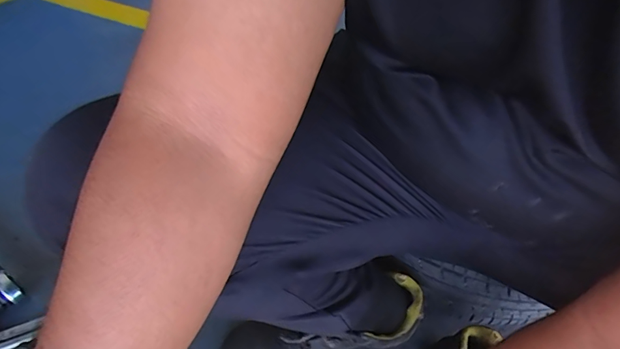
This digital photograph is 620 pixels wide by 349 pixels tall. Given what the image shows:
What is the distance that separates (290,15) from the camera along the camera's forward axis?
18.7cm

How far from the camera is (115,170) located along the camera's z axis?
19.5 centimetres

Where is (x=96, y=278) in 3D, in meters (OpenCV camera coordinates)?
(-0.102, 0.050, 0.191)

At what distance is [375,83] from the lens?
28.9cm

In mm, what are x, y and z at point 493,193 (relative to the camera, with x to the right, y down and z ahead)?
(124, 13, 270)

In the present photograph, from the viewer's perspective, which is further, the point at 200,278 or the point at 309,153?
the point at 309,153

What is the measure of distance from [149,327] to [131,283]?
0.025m

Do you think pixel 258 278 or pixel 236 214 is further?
pixel 258 278

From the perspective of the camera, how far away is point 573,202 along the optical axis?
0.804 feet

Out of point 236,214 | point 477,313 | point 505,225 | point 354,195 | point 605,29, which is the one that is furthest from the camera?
point 477,313

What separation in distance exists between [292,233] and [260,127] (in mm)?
110

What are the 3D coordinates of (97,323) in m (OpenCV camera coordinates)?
(-0.102, 0.071, 0.191)

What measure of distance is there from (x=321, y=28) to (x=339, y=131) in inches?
5.12

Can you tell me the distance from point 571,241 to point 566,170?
0.195 feet

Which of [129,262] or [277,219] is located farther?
[277,219]

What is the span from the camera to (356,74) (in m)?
0.291

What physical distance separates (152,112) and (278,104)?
64 millimetres

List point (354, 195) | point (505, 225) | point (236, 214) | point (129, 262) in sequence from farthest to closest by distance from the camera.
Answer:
point (354, 195) > point (505, 225) > point (236, 214) > point (129, 262)

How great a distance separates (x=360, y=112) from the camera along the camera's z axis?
0.342 m

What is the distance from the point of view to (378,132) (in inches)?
13.50

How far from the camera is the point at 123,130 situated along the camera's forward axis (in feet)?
0.667

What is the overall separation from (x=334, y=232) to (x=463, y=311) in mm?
381

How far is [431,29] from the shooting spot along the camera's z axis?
205 mm
